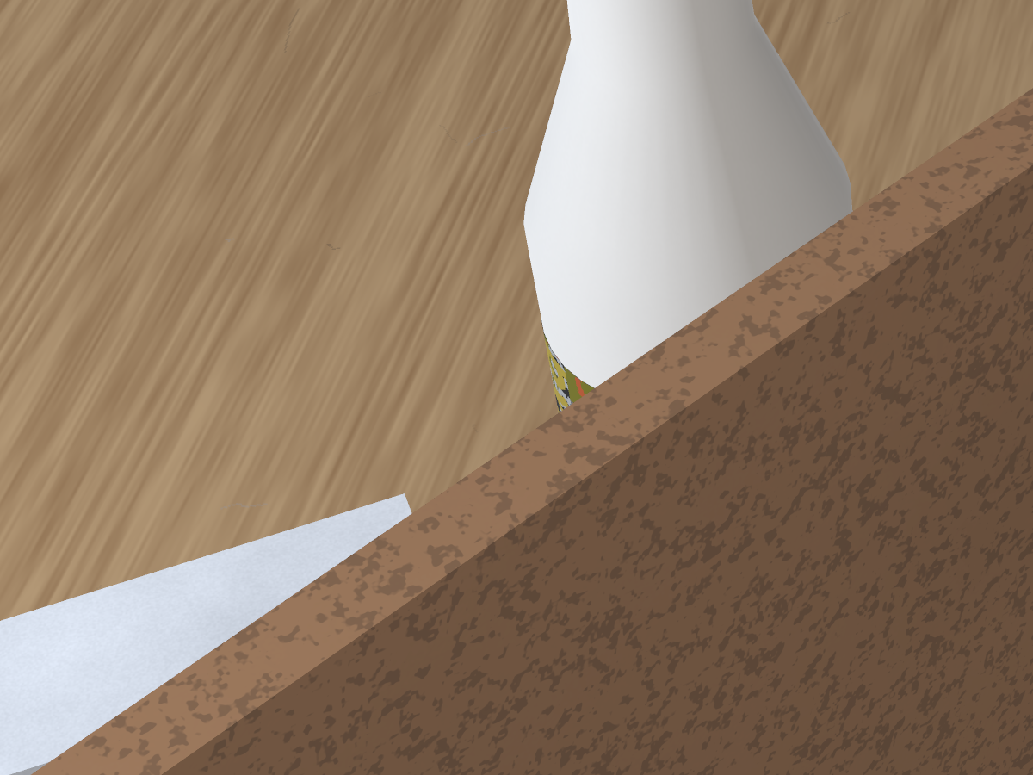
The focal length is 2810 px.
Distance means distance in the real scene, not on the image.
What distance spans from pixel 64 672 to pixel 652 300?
6.94 inches

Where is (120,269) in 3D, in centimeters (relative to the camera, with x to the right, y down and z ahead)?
(-10.4, -3.1, 73.8)

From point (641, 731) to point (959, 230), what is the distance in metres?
0.08

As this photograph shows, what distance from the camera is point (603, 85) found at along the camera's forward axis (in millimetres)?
479

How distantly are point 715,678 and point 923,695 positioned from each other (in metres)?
0.05

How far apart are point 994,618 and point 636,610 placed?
0.09 meters

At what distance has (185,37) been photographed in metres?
0.81

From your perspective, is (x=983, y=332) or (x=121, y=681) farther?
(x=121, y=681)

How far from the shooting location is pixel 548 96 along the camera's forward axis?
765 millimetres

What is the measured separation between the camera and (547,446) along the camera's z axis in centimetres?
35.8

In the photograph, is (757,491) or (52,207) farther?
(52,207)

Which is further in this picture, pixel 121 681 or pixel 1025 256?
pixel 121 681

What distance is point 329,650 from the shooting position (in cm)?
33.9

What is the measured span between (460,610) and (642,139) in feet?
0.49

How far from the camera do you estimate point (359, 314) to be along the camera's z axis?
71.2cm

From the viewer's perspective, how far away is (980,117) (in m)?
0.73

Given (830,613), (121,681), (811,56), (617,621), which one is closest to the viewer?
(617,621)

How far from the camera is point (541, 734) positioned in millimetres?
375

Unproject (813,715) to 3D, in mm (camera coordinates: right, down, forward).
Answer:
(44, 49, 418)

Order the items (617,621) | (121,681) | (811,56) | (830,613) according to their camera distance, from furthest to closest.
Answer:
(811,56) > (121,681) > (830,613) > (617,621)

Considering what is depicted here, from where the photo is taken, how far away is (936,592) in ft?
1.39

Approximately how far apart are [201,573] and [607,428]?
26.7cm

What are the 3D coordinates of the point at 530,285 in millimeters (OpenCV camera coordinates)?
(4, -26, 711)
